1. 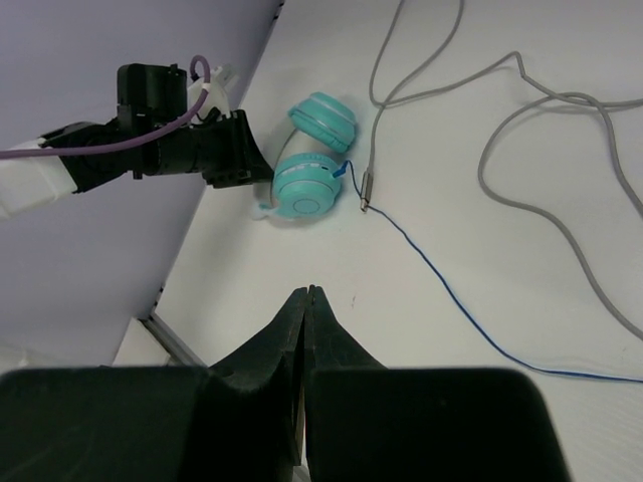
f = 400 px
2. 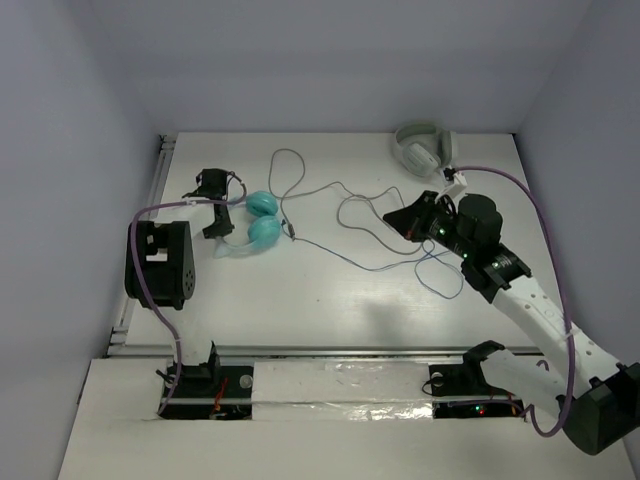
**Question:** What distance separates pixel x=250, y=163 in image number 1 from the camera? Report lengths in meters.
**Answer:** 0.537 m.

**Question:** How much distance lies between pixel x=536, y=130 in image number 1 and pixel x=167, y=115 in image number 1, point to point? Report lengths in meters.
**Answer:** 0.382 m.

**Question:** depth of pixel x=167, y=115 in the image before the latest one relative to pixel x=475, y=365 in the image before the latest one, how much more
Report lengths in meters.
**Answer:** 0.094 m.

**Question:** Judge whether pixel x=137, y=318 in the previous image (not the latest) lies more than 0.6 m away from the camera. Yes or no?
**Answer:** Yes.

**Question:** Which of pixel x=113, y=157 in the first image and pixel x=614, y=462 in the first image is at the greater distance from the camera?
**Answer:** Pixel x=113, y=157 in the first image.

